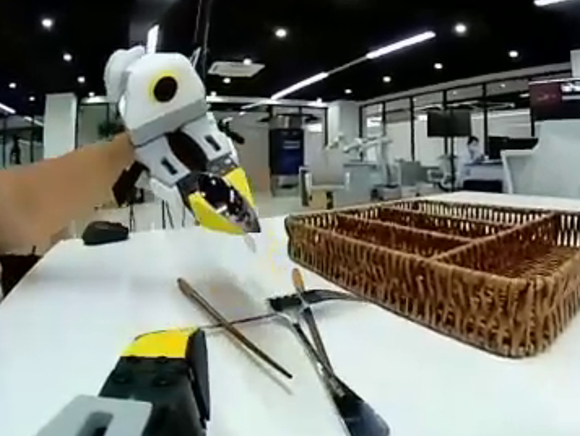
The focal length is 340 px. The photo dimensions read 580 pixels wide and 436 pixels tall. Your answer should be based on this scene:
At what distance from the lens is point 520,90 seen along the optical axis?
4.259 m

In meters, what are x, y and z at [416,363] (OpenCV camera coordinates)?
(0.076, 0.096, 0.198)

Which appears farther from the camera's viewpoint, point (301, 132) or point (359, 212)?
point (301, 132)

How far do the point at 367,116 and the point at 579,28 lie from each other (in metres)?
3.745

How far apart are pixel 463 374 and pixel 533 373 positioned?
4.4 centimetres

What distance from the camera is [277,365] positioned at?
21.3cm

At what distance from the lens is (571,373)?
0.453 feet

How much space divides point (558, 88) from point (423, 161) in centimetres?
311.0

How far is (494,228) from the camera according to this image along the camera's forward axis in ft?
1.129

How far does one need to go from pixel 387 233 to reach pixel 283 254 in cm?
15.9

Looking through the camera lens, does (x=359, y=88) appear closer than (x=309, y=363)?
No

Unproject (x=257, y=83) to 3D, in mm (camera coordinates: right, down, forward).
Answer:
(-677, -2351, 5858)

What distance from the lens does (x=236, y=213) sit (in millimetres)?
245

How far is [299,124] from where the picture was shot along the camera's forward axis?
575.8cm

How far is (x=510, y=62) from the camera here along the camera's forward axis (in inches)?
167.34

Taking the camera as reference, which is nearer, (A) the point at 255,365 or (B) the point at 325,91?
(A) the point at 255,365

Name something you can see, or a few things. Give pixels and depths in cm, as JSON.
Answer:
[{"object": "wicker tray", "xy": [465, 251], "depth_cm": 25.5}]

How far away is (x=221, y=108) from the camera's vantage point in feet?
20.121
